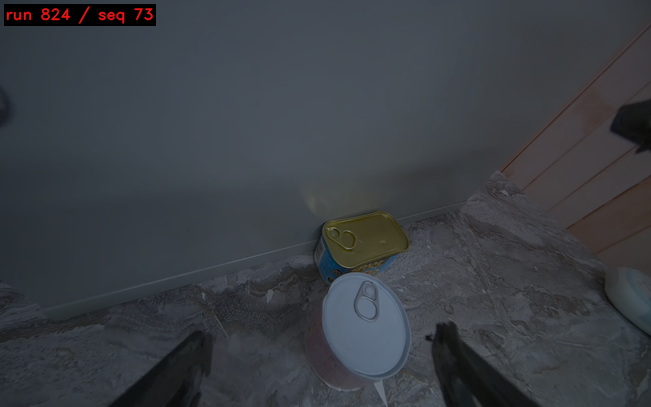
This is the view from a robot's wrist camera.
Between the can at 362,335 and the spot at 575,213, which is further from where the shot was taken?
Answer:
I'd go with the spot at 575,213.
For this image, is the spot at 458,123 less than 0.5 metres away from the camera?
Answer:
yes
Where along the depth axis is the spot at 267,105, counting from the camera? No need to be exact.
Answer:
I'd say 0.13 metres.
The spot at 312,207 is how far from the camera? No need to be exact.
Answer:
Roughly 0.22 metres from the viewpoint.
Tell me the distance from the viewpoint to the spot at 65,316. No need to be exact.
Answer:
Close to 0.18 metres.
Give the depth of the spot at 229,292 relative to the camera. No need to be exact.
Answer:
It's 0.23 metres away.
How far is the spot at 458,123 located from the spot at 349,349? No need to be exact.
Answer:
roughly 0.21 metres
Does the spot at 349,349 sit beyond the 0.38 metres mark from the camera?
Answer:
no
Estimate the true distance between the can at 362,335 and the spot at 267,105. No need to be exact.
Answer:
Just about 0.16 metres.
